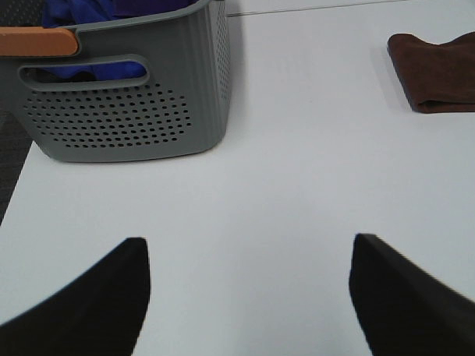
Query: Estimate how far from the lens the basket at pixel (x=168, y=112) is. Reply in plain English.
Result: Estimated at 41.7 cm.
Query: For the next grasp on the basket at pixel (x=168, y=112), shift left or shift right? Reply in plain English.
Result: Should be left.
